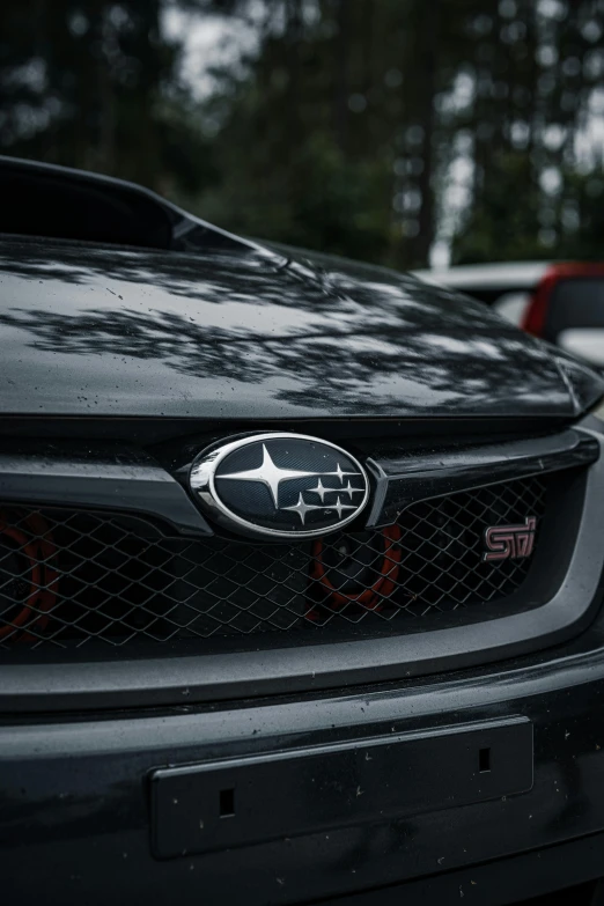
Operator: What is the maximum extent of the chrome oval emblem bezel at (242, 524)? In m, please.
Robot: 0.14
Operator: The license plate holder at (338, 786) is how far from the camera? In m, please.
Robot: 1.32
